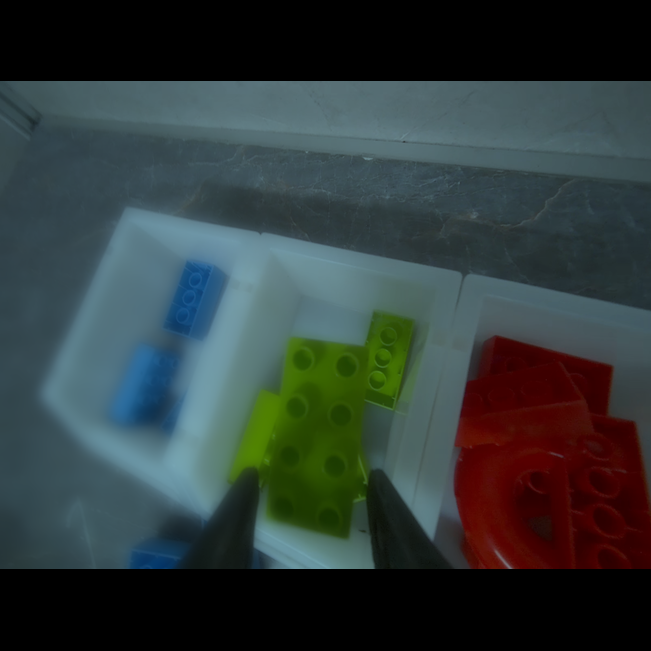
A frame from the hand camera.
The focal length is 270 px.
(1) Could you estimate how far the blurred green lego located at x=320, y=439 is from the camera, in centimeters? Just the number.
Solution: 9.3
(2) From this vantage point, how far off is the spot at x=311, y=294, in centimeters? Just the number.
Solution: 22.7
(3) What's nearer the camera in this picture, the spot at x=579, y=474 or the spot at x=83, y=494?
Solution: spot at x=579, y=474
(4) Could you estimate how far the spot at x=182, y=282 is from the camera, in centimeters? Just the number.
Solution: 24.4
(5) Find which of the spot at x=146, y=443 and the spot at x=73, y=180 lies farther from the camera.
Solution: spot at x=73, y=180
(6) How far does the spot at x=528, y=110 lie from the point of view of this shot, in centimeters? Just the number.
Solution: 22.3
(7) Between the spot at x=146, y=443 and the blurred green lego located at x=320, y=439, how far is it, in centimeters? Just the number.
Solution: 18.3
